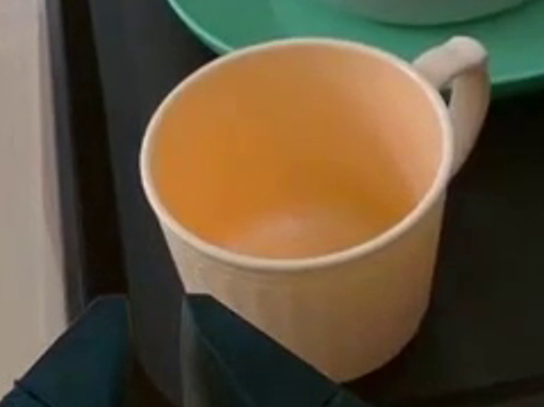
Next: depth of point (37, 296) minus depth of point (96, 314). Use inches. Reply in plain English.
It's 8.2 in farther away.
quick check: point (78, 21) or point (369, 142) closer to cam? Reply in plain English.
Point (369, 142) is nearer the lens.
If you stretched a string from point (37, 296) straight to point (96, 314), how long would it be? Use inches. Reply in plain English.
I'd say 8.8 in.
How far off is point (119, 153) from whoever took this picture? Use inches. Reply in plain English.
Maybe 13.6 in.
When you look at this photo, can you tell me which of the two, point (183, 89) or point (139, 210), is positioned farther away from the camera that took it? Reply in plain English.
Point (139, 210), I'd say.
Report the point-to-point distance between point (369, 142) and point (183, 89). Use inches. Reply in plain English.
Best guess: 2.7 in.
